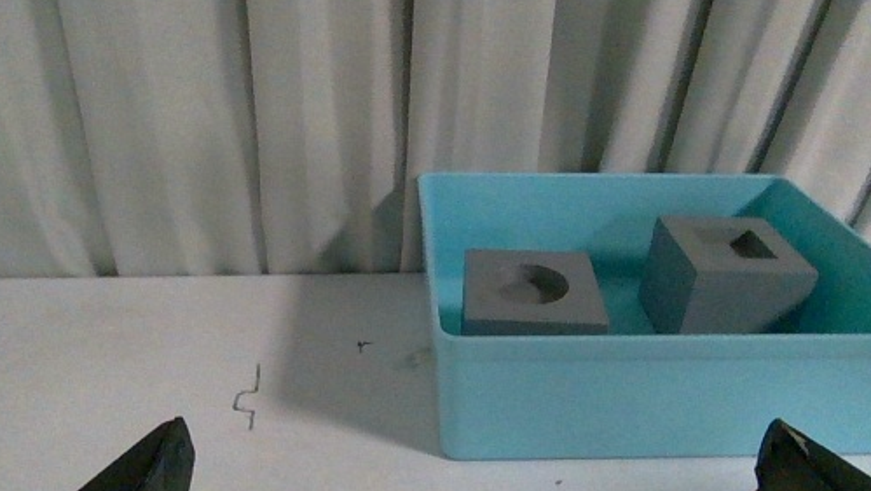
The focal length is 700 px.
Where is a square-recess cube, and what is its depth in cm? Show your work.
Pixel: (521, 292)
Endpoints: (465, 292), (599, 292)
Size in the image = 599 - 465 = 134 px
Real size ≈ 8.9 cm
Distance = focal length × real size / size in the image = 700 × 8.9 / 134 = 46.5 cm
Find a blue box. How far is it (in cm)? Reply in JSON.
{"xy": [639, 409], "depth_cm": 41.8}
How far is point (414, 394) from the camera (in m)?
0.50
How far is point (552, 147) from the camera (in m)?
0.59
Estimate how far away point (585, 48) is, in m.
0.55
